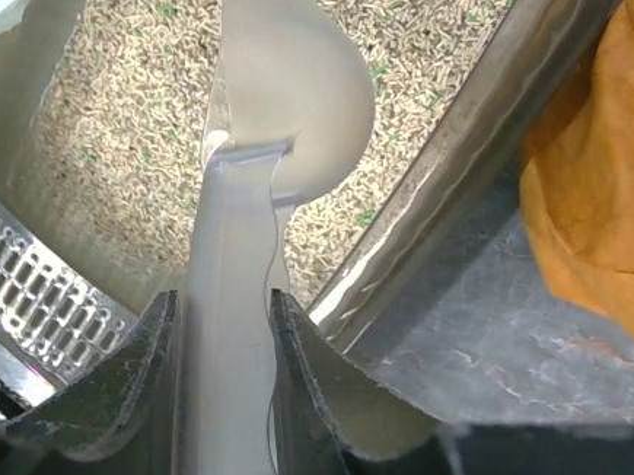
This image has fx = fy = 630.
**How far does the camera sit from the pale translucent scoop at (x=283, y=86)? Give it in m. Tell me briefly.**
Depth: 0.167 metres.

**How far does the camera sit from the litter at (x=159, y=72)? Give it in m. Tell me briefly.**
Depth: 0.355 metres.

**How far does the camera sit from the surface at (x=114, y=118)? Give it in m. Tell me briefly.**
Depth: 0.370 metres.

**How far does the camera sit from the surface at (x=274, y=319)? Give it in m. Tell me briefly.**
Depth: 0.129 metres.

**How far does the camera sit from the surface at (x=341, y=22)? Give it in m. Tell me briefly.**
Depth: 0.333 metres.

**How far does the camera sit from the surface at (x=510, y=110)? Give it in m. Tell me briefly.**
Depth: 0.265 metres.

